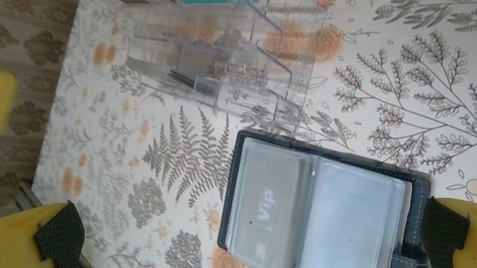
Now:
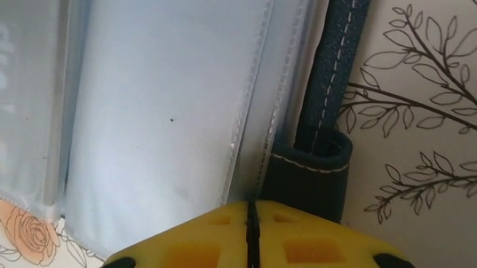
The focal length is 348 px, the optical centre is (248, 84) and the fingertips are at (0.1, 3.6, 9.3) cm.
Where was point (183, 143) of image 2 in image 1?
[352, 251]
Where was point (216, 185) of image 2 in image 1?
out of view
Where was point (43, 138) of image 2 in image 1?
[284, 244]
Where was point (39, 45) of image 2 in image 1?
[286, 202]
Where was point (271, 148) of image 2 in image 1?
[392, 255]
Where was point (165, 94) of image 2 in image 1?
[345, 229]
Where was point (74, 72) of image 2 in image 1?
[303, 215]
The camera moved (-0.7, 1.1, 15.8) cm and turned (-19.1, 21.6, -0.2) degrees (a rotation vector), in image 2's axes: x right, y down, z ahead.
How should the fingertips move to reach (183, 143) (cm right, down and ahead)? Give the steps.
In image 1: (352, 251)
Lens distortion: small, but the point shifts too little to triangulate reliably
Depth by eye ≈ 8.9 cm
Right of the camera = (x - centre x) × depth / focal length = (183 - 248) × 8.9 / 348 = -1.7 cm
Down from the camera = (y - centre y) × depth / focal length = (143 - 84) × 8.9 / 348 = 1.5 cm
From the fingertips = (right, down, depth) - fingertips = (-1.7, 1.5, 8.9) - (0.1, 3.6, 9.3) = (-1.8, -2.1, -0.4) cm
Would closing now pinch that exact spot? no
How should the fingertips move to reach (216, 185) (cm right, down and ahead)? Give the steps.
In image 1: out of view, so can't triangulate
Depth by eye ≈ 8.7 cm
Right of the camera = (x - centre x) × depth / focal length = (216 - 248) × 8.7 / 348 = -0.8 cm
Down from the camera = (y - centre y) × depth / focal length = (185 - 84) × 8.7 / 348 = 2.5 cm
From the fingertips = (right, down, depth) - fingertips = (-0.8, 2.5, 8.7) - (0.1, 3.6, 9.3) = (-0.9, -1.1, -0.6) cm
Would closing now pinch that exact spot? maybe
